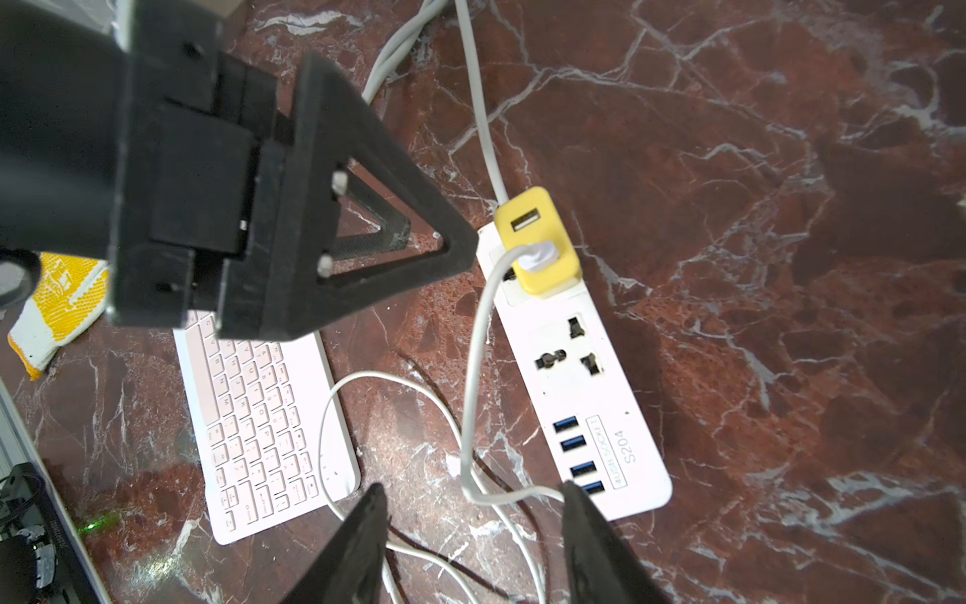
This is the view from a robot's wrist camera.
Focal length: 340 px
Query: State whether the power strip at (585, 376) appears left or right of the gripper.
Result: For the power strip at (585, 376), it's right.
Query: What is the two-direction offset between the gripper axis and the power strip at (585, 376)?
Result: Shift 5.8 centimetres to the right and 2.2 centimetres down.
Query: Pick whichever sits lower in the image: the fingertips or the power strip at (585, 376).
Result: In the image, the fingertips appear lower than the power strip at (585, 376).
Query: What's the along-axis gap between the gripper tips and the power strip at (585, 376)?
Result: Approx. 8.0 centimetres.
